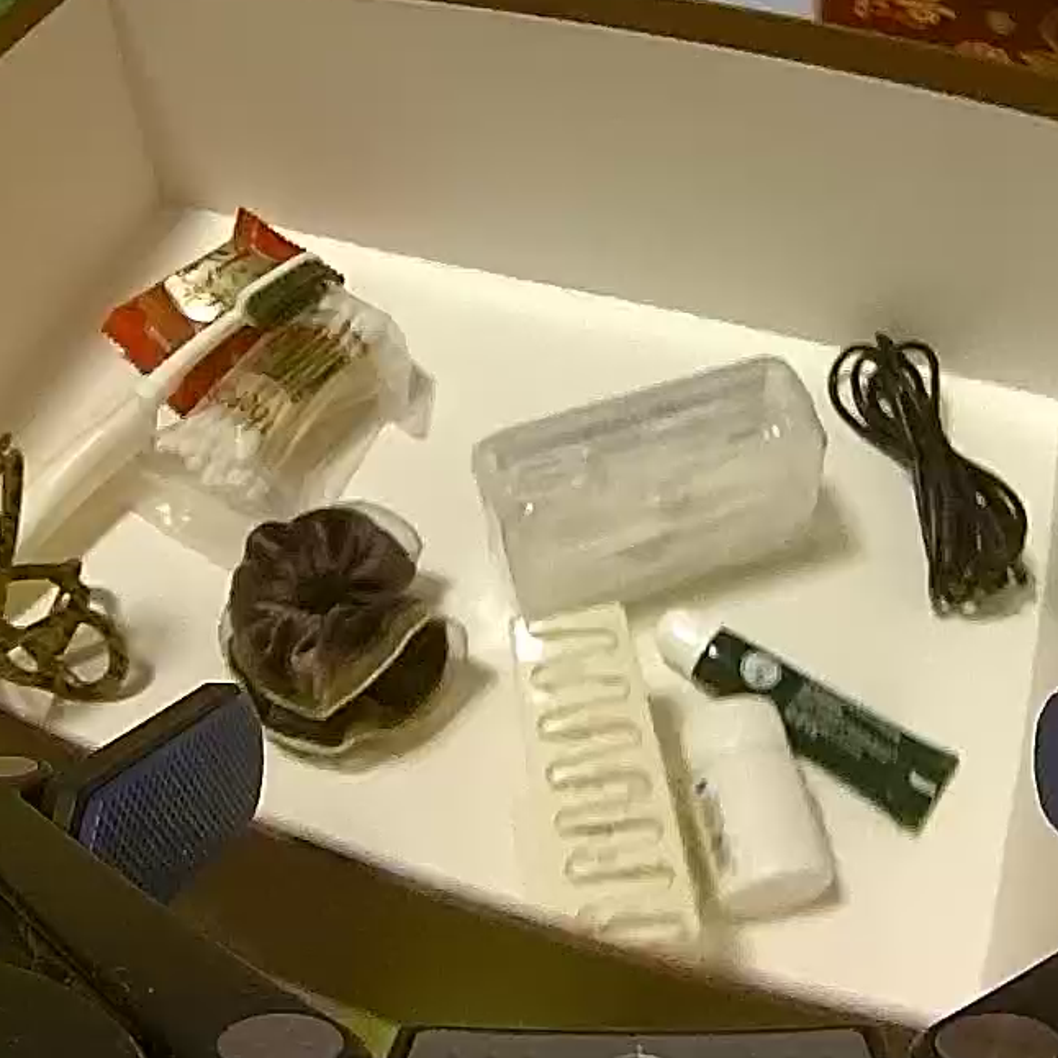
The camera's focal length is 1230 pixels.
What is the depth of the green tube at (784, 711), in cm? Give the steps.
Physical size ≈ 8.2 cm
Edges: (663, 644), (941, 798)
Size in pixels = √((941 - 663)² + (798 - 644)²) = 318 px
Distance from the camera = focal length × physical size / size in pixels = 1230 × 8.2 / 318 = 31.7 cm
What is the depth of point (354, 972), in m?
0.217
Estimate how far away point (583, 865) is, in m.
0.236
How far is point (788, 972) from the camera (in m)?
0.260
